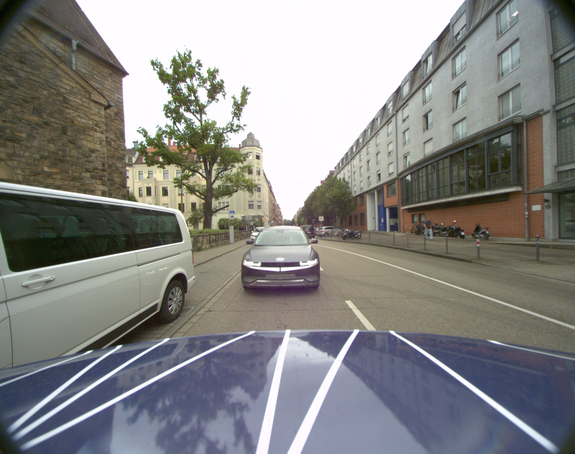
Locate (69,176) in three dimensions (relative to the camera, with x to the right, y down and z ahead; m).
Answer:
(-8.04, -1.93, 7.41)

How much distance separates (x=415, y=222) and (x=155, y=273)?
84.9 ft

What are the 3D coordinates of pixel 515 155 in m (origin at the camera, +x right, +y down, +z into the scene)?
(13.71, -4.42, 12.19)

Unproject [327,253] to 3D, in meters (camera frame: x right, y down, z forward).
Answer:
(2.39, 1.50, 12.40)

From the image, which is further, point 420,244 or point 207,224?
point 207,224

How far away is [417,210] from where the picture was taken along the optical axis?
22165 millimetres

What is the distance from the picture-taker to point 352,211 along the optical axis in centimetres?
3675

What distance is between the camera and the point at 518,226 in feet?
40.7

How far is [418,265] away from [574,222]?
34.4 feet

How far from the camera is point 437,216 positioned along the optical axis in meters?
19.1

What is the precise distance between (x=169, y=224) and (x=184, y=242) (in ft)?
1.63

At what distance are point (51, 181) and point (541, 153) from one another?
2280 centimetres

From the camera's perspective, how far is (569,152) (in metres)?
10.4

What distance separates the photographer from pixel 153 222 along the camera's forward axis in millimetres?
3119

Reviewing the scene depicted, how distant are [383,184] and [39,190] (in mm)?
31895

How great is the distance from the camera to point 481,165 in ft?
57.7

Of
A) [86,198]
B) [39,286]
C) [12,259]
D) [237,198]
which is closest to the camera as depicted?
[12,259]

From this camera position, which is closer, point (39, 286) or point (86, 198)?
point (39, 286)

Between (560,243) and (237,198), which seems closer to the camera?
(560,243)

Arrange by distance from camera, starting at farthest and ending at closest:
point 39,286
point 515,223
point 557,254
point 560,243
point 515,223 > point 560,243 > point 557,254 > point 39,286

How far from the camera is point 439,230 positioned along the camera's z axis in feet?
59.4

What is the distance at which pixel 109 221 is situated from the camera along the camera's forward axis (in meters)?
2.37

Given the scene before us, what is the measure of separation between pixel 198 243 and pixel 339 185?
29702 millimetres
